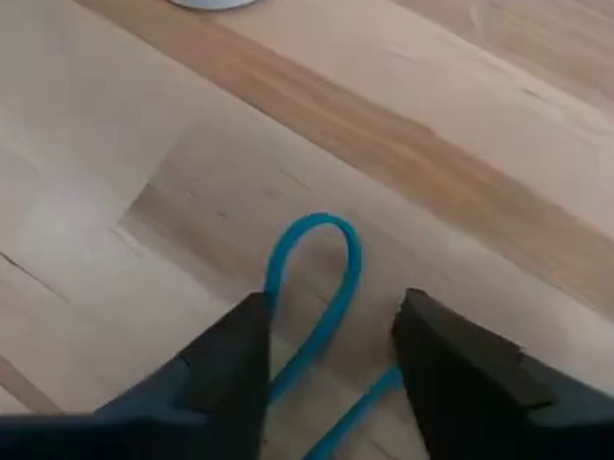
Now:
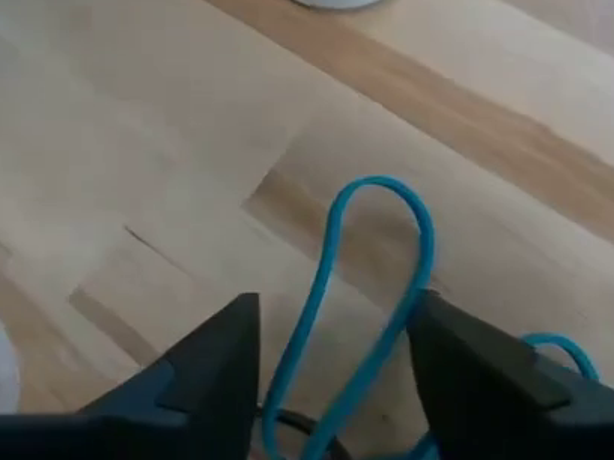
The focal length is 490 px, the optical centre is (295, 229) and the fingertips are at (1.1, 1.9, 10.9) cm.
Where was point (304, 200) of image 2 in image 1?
[184, 215]
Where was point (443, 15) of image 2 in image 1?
[325, 14]
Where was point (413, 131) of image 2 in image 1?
[295, 138]
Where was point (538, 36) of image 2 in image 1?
[420, 34]
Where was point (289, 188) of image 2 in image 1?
[167, 203]
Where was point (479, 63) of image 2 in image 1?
[361, 64]
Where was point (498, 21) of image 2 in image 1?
[381, 19]
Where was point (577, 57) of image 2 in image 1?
[459, 56]
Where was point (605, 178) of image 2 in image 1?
[488, 182]
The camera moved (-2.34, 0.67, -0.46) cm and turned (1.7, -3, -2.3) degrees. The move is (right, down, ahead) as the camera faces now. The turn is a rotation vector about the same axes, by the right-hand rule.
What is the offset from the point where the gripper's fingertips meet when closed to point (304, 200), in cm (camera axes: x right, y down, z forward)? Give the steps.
Same point in image 1: (184, 215)
Lens distortion: small
Without the rotation = (184, 215) rotated by (-1.7, 3, 2.3) degrees = (211, 226)
Disparity in x = 211 − 304 = -93 px
Pixels from centre = 211 − 295 = -84 px
Depth = (focal length × move right − pixels from centre × move ahead) / disparity = (490 × (-2.34) − (-84) × (-0.46)) / (-93) = (-1146.6 − 38.64) / (-93) = -1185.24 / (-93) = 12.7 cm
Right of the camera = (x − centre x) × depth / focal length = (304 − 295) × 12.7 / 490 = 0.2 cm
Down from the camera = (y − centre y) × depth / focal length = (200 − 229) × 12.7 / 490 = -0.8 cm
Offset = (right, down, depth) − fingertips = (0.2, -0.8, 12.7) − (1.1, 1.9, 10.9) = (-0.9, -2.7, 1.8) cm
Between the fingers? no
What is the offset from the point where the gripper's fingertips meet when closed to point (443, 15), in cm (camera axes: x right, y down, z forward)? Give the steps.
Same point in image 1: (325, 14)
Lens distortion: small
Without the rotation = (325, 14) rotated by (-1.7, 3, 2.3) degrees = (359, 32)
Disparity in x = 359 − 443 = -84 px
Pixels from centre = 359 − 295 = 64 px
Depth = (focal length × move right − pixels from centre × move ahead) / disparity = (490 × (-2.34) − 64 × (-0.46)) / (-84) = (-1146.6 − (-29.44)) / (-84) = -1117.16 / (-84) = 13.3 cm
Right of the camera = (x − centre x) × depth / focal length = (443 − 295) × 13.3 / 490 = 4.0 cm
Down from the camera = (y − centre y) × depth / focal length = (15 − 229) × 13.3 / 490 = -5.8 cm
Offset = (right, down, depth) − fingertips = (4.0, -5.8, 13.3) − (1.1, 1.9, 10.9) = (2.9, -7.7, 2.4) cm
Between the fingers? no
